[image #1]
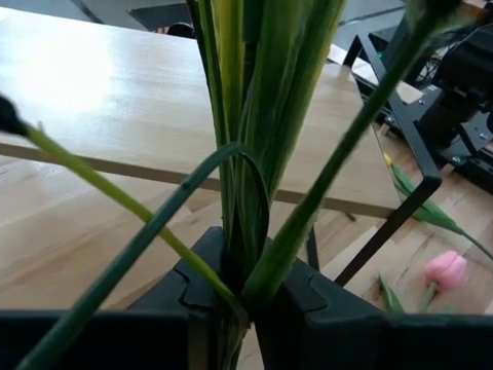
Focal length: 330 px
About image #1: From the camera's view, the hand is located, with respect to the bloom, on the left.
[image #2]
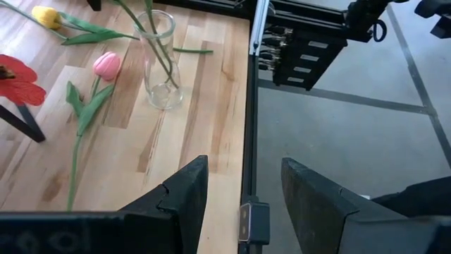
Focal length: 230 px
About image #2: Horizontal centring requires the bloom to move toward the right.
